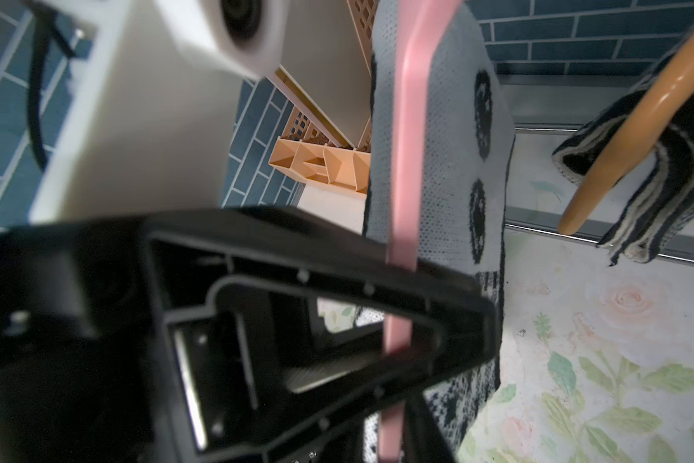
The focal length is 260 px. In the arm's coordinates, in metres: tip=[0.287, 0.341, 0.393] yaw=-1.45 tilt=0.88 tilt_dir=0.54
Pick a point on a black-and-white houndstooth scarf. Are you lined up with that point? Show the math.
Black-and-white houndstooth scarf: pixel (666, 195)
Spot straight below the gripper: (483, 346)
Offset right in the picture ≈ 0.136 m
Offset up in the picture ≈ 0.089 m
Picture right, in the arm's axes = (cos(yaw), sin(yaw)) = (cos(-1.45), sin(-1.45)) = (0.121, -0.993)
Picture up, in the arm's axes = (-sin(yaw), cos(yaw)) = (0.993, 0.121)
Move = offset right × picture right + offset up × picture up = 0.136 × (0.121, -0.993) + 0.089 × (0.993, 0.121) = (0.105, -0.124) m
New position = tip + move = (0.287, 0.341) + (0.105, -0.124) = (0.392, 0.217) m
Distance to move = √(0.105² + (-0.124)²) = 0.162 m
Lined up (within 0.02 m)? 0.162 ≥ 0.02, so no
